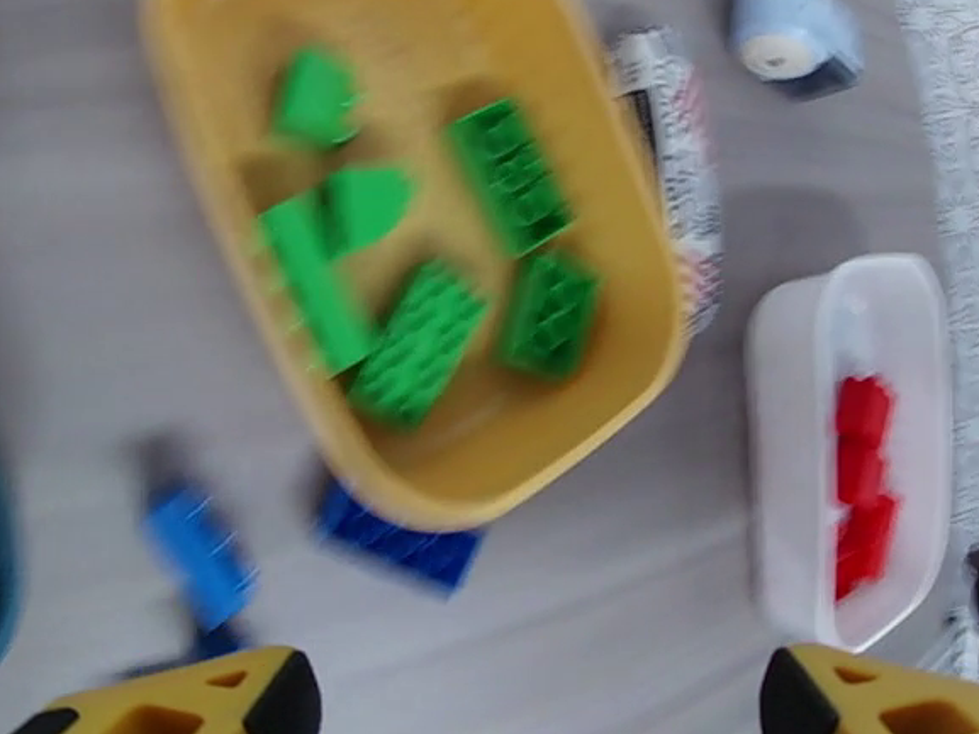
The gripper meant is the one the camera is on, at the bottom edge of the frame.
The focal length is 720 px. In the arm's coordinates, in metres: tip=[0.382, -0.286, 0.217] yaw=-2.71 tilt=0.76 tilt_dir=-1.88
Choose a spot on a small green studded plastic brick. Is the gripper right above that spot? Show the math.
Small green studded plastic brick: pixel (408, 370)
Spot straight below the gripper: (237, 503)
Gap right in the image ~ 0.064 m
Gap up in the image ~ 0.054 m
Image right, in the arm's axes = (cos(yaw), sin(yaw)) = (cos(-2.71), sin(-2.71)) = (-0.908, -0.418)
Image up, in the arm's axes = (-sin(yaw), cos(yaw)) = (0.418, -0.908)
Move = gap right * image right + gap up * image up = 0.064 * (-0.908, -0.418) + 0.054 * (0.418, -0.908) = (-0.036, -0.076) m
Target = tip + move = (0.382, -0.286) + (-0.036, -0.076) = (0.346, -0.362) m
Length of the move = sqrt((-0.036)**2 + (-0.076)**2) = 0.084 m
Lined up (within 0.02 m)? 0.084 >= 0.02, so no
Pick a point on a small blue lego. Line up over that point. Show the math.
Small blue lego: pixel (436, 558)
Spot straight below the gripper: (237, 503)
Gap right in the image ~ 0.080 m
Gap up in the image ~ -0.023 m
Image right, in the arm's axes = (cos(yaw), sin(yaw)) = (cos(-2.71), sin(-2.71)) = (-0.908, -0.418)
Image up, in the arm's axes = (-sin(yaw), cos(yaw)) = (0.418, -0.908)
Move = gap right * image right + gap up * image up = 0.080 * (-0.908, -0.418) + (-0.023) * (0.418, -0.908) = (-0.082, -0.013) m
Target = tip + move = (0.382, -0.286) + (-0.082, -0.013) = (0.300, -0.299) m
Length of the move = sqrt((-0.082)**2 + (-0.013)**2) = 0.083 m
Lined up before the move (within 0.02 m)? 0.083 >= 0.02, so no
